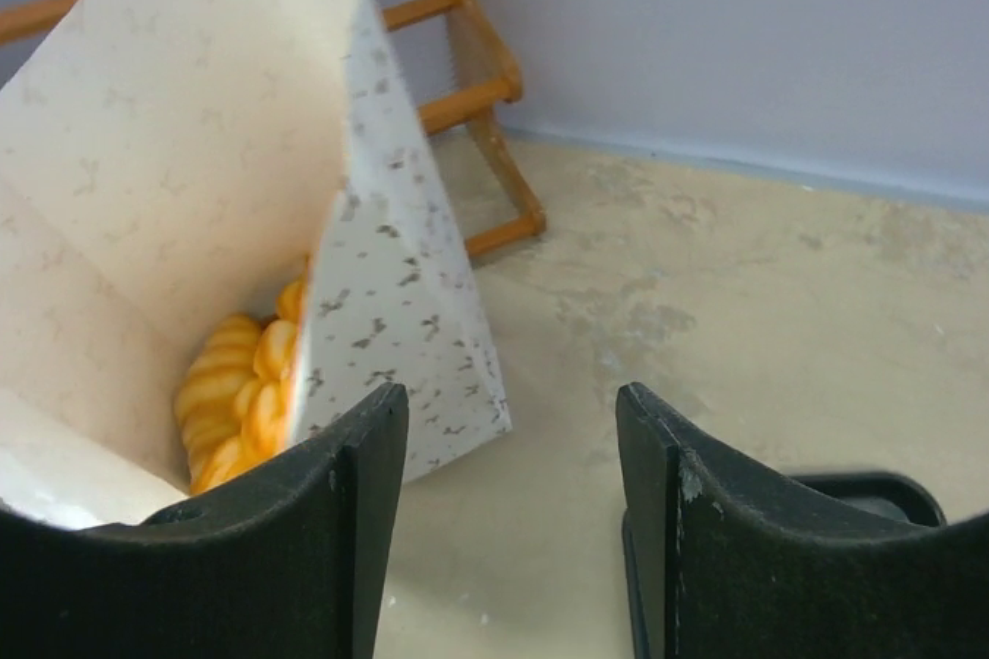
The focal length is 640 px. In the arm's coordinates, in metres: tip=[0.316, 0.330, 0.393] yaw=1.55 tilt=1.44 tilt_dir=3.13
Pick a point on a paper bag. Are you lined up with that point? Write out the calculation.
Paper bag: at (194, 148)
Spot straight below the gripper: (565, 608)
Error right in the image ≈ -0.169 m
Error up in the image ≈ 0.178 m
Image right, in the arm's axes = (cos(yaw), sin(yaw)) = (cos(1.55), sin(1.55)) = (0.021, 1.000)
Image up, in the arm's axes = (-sin(yaw), cos(yaw)) = (-1.000, 0.021)
Move = error right × image right + error up × image up = -0.169 × (0.021, 1.000) + 0.178 × (-1.000, 0.021) = (-0.182, -0.165) m
Target = tip + move = (0.316, 0.330) + (-0.182, -0.165) = (0.134, 0.165) m
Length of the move = √((-0.182)² + (-0.165)²) = 0.246 m
Lined up (within 0.02 m)? 0.246 ≥ 0.02, so no
